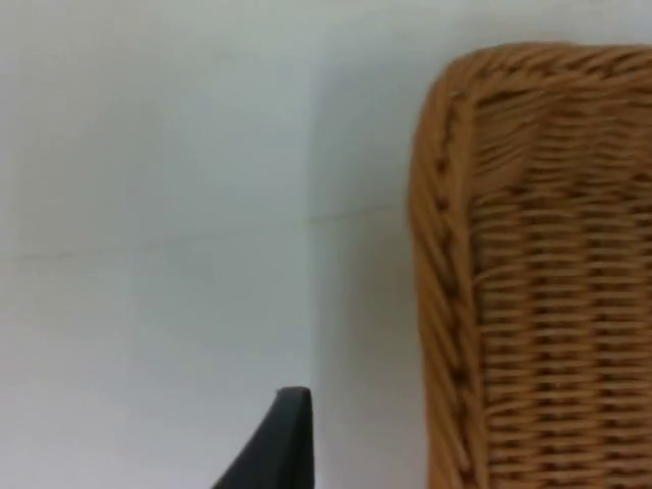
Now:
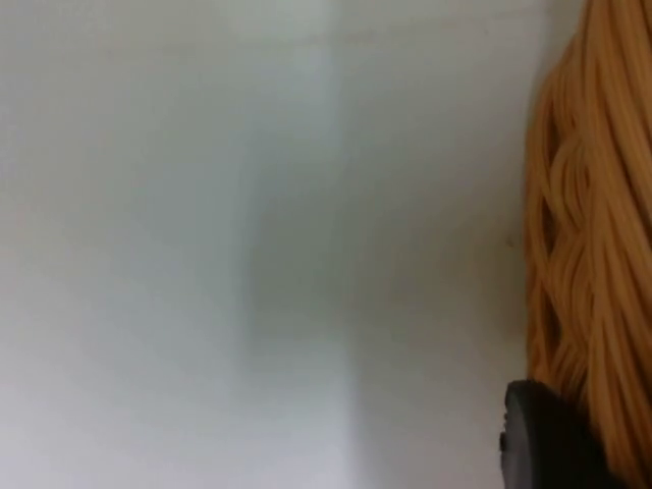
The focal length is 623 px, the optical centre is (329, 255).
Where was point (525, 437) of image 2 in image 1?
on the gripper
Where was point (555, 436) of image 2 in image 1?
on the gripper
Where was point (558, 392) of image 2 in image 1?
on the gripper
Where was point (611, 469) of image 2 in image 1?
on the gripper
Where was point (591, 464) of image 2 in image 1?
on the gripper
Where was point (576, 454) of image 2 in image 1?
on the gripper
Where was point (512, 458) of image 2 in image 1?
on the gripper
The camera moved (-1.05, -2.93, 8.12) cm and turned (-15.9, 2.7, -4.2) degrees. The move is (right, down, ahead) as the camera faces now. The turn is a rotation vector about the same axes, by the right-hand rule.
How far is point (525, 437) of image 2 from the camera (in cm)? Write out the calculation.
In image 1: it moves with the camera, so can't triangulate
Estimated depth ~ 10.1 cm
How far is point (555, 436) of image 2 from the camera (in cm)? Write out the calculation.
In image 1: it moves with the camera, so can't triangulate
Estimated depth ~ 9.2 cm
